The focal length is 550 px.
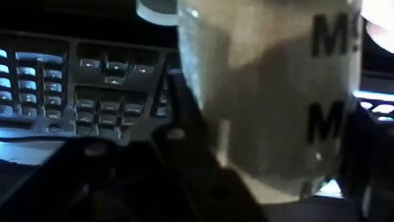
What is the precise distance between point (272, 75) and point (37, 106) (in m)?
0.329

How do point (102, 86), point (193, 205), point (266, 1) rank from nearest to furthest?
point (193, 205), point (266, 1), point (102, 86)

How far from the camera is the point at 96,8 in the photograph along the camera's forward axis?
36.6 cm

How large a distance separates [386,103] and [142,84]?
187mm

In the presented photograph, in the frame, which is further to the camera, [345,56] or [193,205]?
[345,56]

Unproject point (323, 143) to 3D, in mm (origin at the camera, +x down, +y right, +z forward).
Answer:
(8, 33, 147)

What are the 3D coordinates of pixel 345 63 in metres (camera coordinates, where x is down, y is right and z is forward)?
(-0.012, 0.038, 0.141)

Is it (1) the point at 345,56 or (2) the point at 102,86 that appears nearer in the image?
(1) the point at 345,56

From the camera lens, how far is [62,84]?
40.6 centimetres

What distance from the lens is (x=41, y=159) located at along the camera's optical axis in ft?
2.035

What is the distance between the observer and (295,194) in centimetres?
15.1

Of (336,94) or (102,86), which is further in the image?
(102,86)

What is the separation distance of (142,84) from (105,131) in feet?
0.235

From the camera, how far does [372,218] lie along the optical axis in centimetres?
13.3

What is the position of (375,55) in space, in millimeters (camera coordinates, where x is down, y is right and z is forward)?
(-41, 130, 408)

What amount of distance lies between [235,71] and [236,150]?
0.022 meters

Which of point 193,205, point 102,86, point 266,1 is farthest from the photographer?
point 102,86

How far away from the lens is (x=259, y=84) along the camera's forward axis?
137mm

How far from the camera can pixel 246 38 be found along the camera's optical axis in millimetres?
133

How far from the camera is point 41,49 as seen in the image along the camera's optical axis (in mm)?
365

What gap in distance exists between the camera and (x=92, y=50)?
0.374 m

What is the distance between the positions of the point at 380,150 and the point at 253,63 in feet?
0.114

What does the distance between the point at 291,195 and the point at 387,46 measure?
9.43 inches
